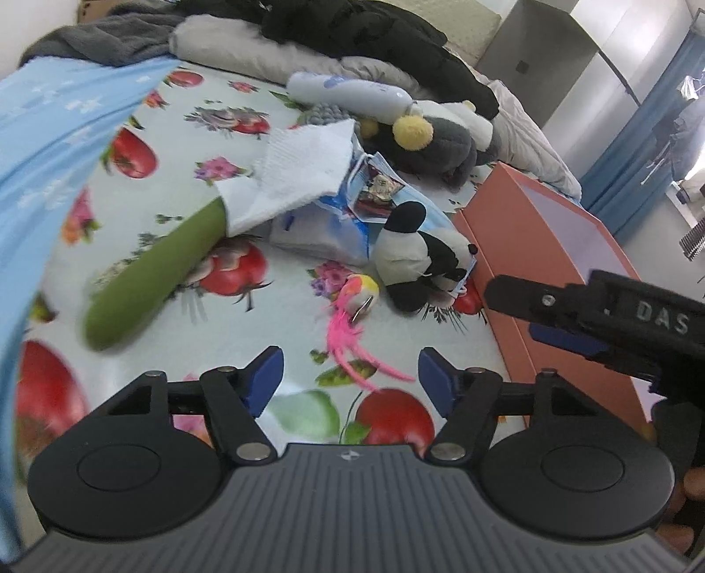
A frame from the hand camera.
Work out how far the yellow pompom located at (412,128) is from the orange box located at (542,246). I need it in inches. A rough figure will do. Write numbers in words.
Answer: nine inches
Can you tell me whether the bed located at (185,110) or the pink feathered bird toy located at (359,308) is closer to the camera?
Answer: the pink feathered bird toy
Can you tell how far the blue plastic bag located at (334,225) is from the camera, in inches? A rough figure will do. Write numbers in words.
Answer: twelve inches
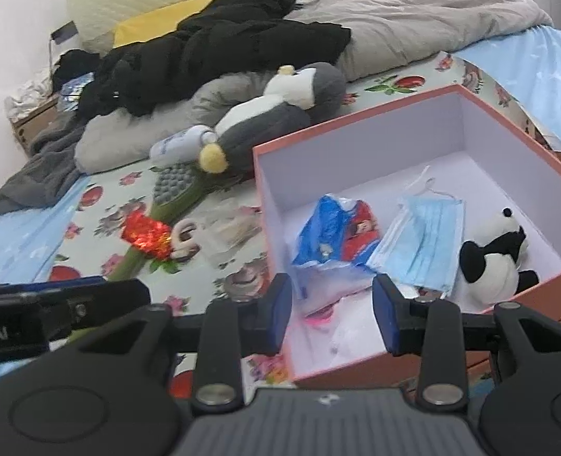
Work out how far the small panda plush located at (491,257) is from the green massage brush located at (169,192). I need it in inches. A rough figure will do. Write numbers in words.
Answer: twenty-one inches
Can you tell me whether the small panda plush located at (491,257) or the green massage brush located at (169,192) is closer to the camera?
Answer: the small panda plush
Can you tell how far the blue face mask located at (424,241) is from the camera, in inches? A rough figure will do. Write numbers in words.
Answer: seventeen inches
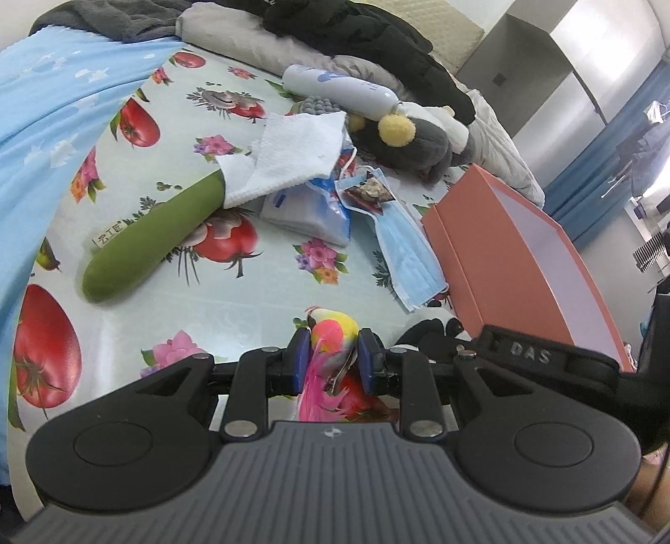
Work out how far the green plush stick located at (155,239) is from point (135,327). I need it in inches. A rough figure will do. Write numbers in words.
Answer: three inches
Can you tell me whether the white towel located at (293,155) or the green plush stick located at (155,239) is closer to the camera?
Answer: the green plush stick
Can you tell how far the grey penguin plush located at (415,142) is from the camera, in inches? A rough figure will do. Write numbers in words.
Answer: seventeen inches
